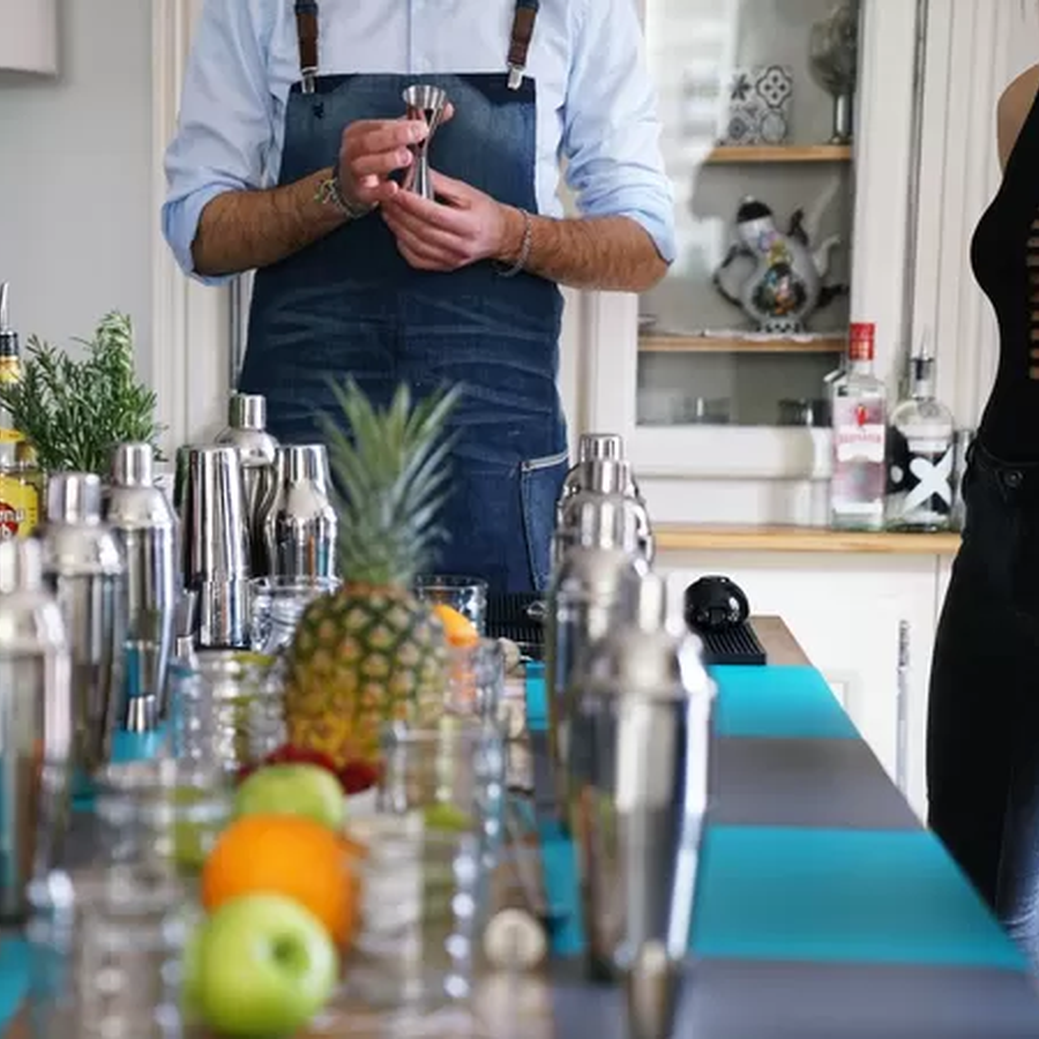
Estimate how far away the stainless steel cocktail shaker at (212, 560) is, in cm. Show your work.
Edge pixels: (206, 445), (224, 649)
Actual span ≈ 18.2 cm
Apparent span = √((224 - 206)² + (649 - 445)²) = 205 px
Focal length ≈ 1910 px
Distance = focal length × actual span / apparent span = 1910 × 18.2 / 205 = 169.6 cm
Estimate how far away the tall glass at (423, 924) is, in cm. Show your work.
Edge pixels: (416, 812), (418, 1013)
Actual span ≈ 8.8 cm
Apparent span = √((418 - 416)² + (1013 - 812)²) = 201 px
Distance = focal length × actual span / apparent span = 1910 × 8.8 / 201 = 83.6 cm
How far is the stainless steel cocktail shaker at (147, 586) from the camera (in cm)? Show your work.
Edge pixels: (132, 441), (156, 726)
Actual span ≈ 21.0 cm
Apparent span = √((156 - 132)² + (726 - 441)²) = 286 px
Distance = focal length × actual span / apparent span = 1910 × 21.0 / 286 = 140.2 cm
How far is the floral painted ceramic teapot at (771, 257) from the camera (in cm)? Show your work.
Edge pixels: (713, 286), (846, 286)
Actual span ≈ 21.7 cm
Apparent span = 846 - 713 = 133 px
Distance = focal length × actual span / apparent span = 1910 × 21.7 / 133 = 311.6 cm
